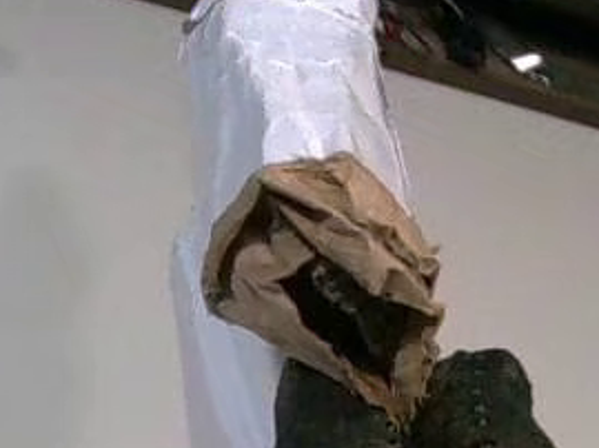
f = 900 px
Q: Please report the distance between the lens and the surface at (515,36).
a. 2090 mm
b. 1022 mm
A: b
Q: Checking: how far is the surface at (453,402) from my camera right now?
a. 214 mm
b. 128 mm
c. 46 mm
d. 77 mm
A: d
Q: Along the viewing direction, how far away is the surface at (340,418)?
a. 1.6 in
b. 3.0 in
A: b
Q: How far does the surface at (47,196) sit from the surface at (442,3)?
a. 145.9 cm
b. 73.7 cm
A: b
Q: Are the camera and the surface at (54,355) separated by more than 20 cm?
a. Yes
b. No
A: a
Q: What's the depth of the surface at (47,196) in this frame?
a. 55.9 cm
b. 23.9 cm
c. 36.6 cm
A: c
